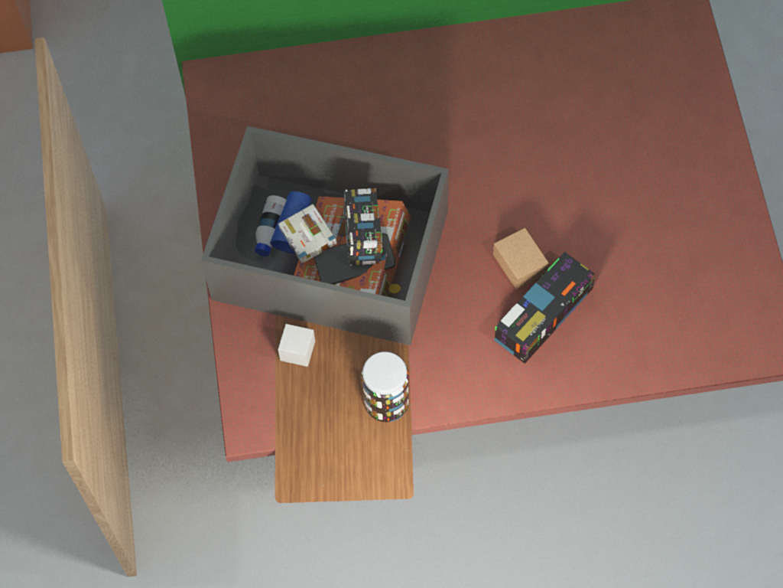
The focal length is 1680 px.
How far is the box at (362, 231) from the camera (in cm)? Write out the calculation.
Real size ≈ 14.1 cm
Endpoints: (359, 189), (366, 263)
Size in pixels = sqrt((366 - 359)^2 + (263 - 189)^2) = 74 px
Distance from the camera = focal length * real size / size in pixels = 1680 * 14.1 / 74 = 320.1 cm
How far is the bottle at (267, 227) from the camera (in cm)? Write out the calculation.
Real size ≈ 12.4 cm
Endpoints: (259, 254), (277, 196)
Size in pixels = sqrt((277 - 259)^2 + (254 - 196)^2) = 61 px
Distance from the camera = focal length * real size / size in pixels = 1680 * 12.4 / 61 = 341.5 cm
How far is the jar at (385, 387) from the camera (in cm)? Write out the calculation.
Real size ≈ 8.3 cm
Endpoints: (362, 387), (408, 387)
Size in pixels = 408 - 362 = 46 px
Distance from the camera = focal length * real size / size in pixels = 1680 * 8.3 / 46 = 303.1 cm
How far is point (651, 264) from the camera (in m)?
3.29
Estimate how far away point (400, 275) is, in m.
3.29
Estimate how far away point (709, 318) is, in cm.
323.6
